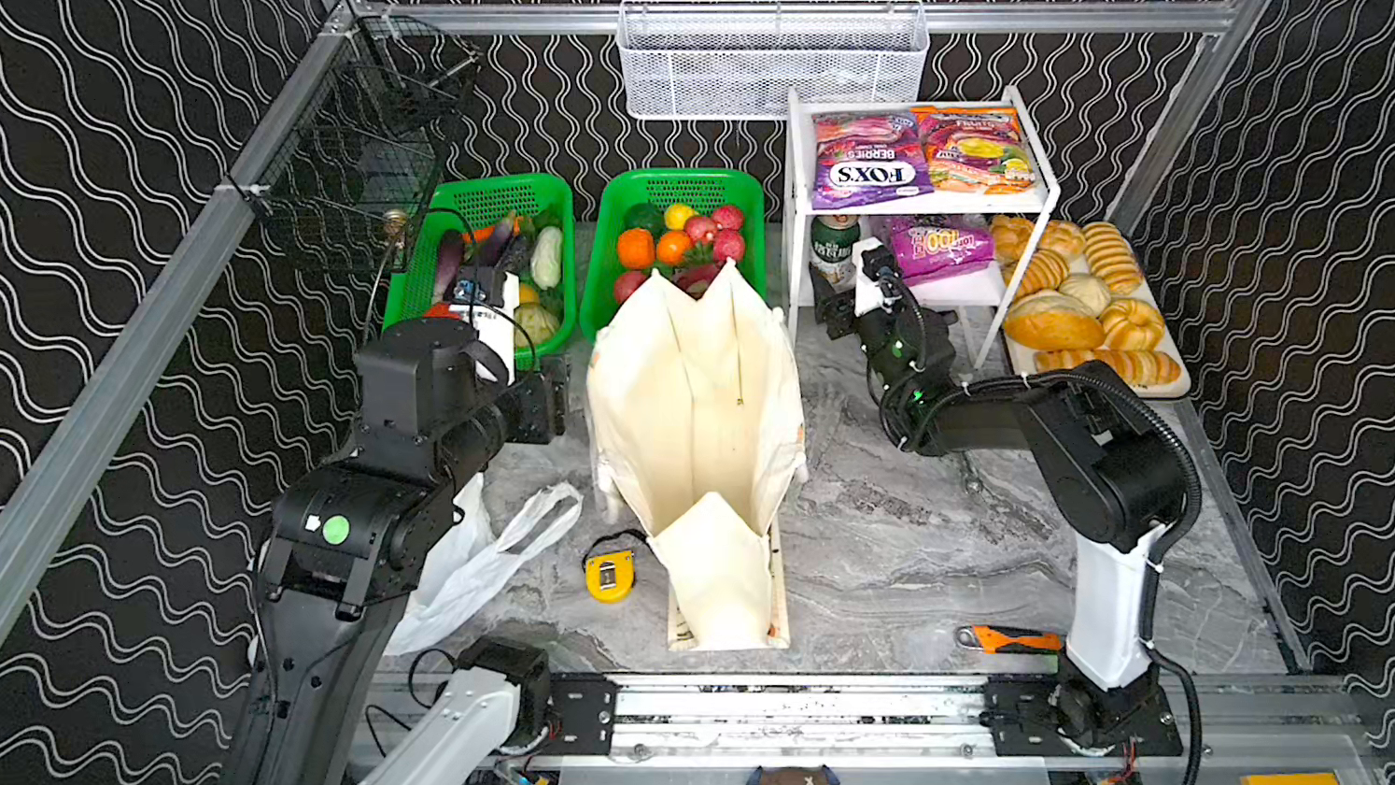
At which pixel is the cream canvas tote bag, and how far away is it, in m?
(694, 411), 0.989 m
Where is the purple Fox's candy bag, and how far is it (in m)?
(855, 157), 0.795 m
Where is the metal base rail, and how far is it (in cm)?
(570, 717), 75.5 cm
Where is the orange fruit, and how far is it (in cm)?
(637, 249), 112.8 cm
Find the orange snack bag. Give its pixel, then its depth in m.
(983, 151), 0.800 m
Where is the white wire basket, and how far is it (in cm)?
(671, 59), 86.6 cm
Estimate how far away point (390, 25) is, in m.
0.931
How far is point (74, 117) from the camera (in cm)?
55.6
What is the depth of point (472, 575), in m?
0.794
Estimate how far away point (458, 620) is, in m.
0.773
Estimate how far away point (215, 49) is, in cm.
71.5
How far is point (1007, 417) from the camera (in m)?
0.582
